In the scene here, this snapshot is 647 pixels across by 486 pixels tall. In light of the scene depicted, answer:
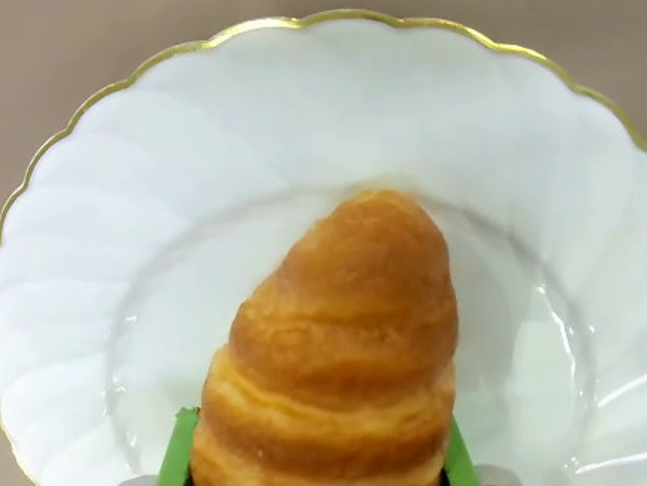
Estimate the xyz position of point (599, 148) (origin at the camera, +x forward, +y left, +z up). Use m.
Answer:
(0.105, -0.060, 0.021)

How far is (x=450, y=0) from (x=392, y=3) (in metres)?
0.01

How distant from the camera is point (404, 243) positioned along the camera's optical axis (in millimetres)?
97

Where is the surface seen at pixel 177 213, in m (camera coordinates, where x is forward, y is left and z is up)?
(0.123, 0.034, 0.007)

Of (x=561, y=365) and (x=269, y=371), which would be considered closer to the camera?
(x=269, y=371)

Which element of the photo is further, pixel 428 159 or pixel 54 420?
pixel 54 420

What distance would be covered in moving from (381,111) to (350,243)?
0.03 metres

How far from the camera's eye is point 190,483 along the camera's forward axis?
0.11 m

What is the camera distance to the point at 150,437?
151 millimetres

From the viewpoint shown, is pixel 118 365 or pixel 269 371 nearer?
pixel 269 371

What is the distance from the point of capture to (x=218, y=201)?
12.2 cm

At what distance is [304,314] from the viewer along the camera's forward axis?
0.10m

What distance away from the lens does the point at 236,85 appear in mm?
109

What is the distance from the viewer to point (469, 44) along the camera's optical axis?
101mm

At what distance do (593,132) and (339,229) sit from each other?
0.194 feet

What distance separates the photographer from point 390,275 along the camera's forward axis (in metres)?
0.10

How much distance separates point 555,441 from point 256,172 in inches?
4.43
